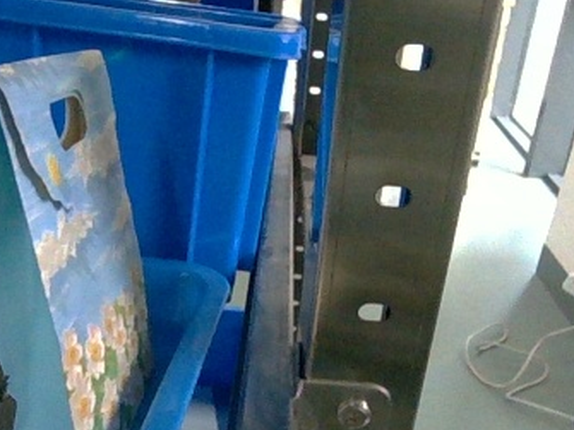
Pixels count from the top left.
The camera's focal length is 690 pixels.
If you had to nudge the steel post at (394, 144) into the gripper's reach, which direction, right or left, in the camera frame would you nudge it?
Left.
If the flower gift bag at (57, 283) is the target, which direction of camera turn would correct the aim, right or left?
Left.
